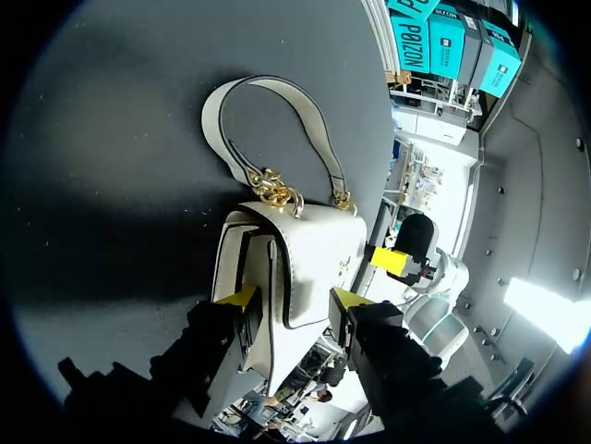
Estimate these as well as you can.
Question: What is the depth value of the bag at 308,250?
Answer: Roughly 0.119 m.

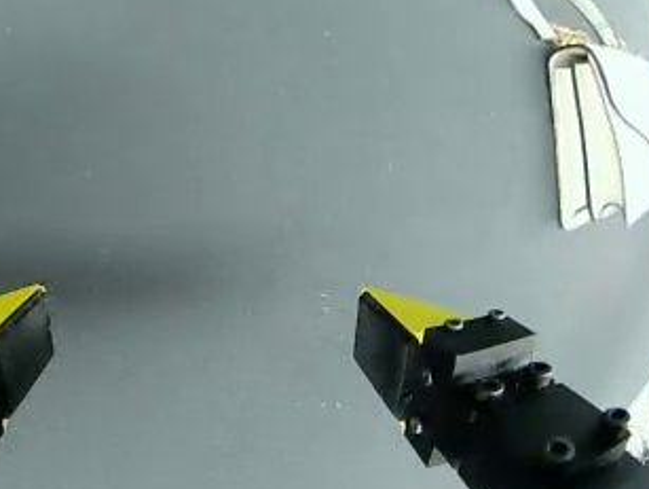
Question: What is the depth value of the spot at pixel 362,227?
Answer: Roughly 0.223 m.

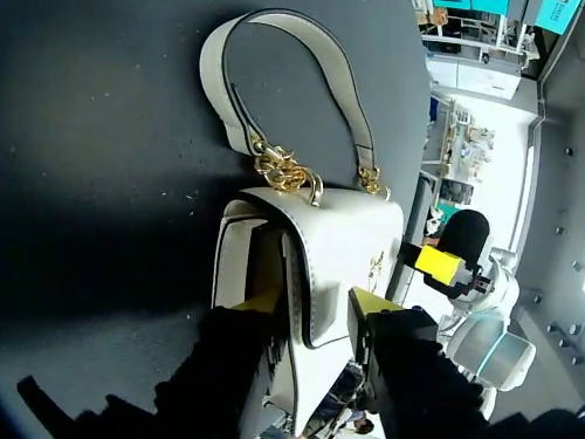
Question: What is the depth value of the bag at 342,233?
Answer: Roughly 0.125 m.

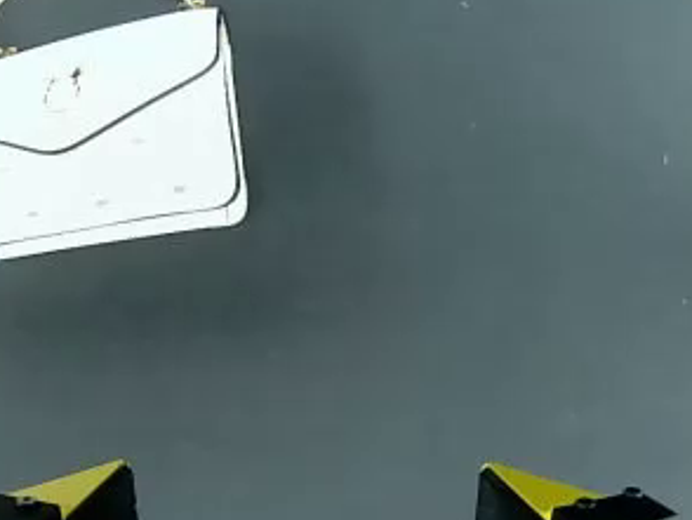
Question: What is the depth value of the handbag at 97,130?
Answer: Roughly 0.247 m.

